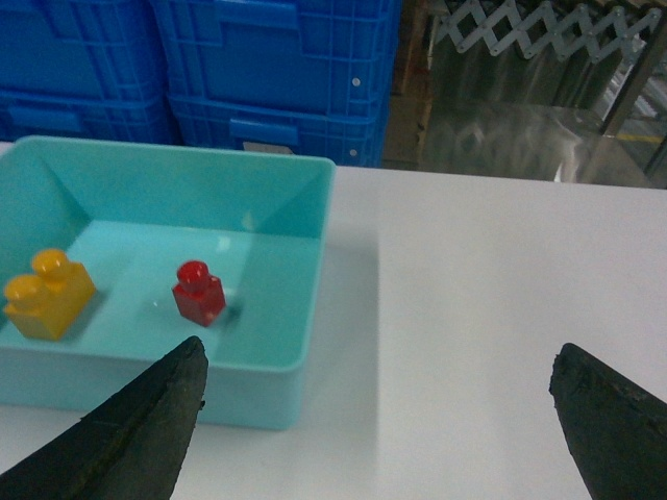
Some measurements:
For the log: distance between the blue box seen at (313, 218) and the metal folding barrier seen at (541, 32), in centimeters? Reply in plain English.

distance from the blue box seen at (313, 218) to the metal folding barrier seen at (541, 32) is roughly 128.7 centimeters

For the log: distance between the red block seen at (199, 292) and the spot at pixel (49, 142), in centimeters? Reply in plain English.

distance from the red block seen at (199, 292) to the spot at pixel (49, 142) is roughly 22.6 centimeters

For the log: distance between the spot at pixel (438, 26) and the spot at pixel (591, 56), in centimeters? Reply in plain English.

distance from the spot at pixel (438, 26) to the spot at pixel (591, 56) is roughly 51.9 centimeters

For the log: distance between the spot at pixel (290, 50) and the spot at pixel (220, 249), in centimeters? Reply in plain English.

distance from the spot at pixel (290, 50) to the spot at pixel (220, 249) is roughly 28.4 centimeters

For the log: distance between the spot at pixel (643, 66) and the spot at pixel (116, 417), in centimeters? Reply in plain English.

distance from the spot at pixel (643, 66) to the spot at pixel (116, 417) is roughly 147.2 centimeters

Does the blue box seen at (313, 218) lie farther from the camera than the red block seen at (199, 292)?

Yep.

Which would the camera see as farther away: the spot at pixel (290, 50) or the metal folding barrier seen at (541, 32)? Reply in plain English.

Between the spot at pixel (290, 50) and the metal folding barrier seen at (541, 32), the more distant from the lens is the metal folding barrier seen at (541, 32).

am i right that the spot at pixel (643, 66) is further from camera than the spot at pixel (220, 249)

Yep.

